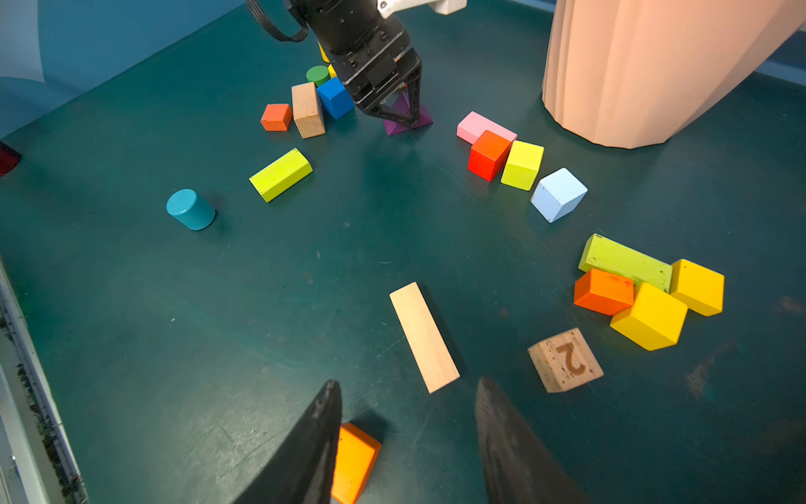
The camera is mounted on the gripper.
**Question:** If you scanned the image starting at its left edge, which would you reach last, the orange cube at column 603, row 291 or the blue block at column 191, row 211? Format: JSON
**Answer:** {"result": "the orange cube"}

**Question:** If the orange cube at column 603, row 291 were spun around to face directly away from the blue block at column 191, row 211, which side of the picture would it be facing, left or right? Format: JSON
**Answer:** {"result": "right"}

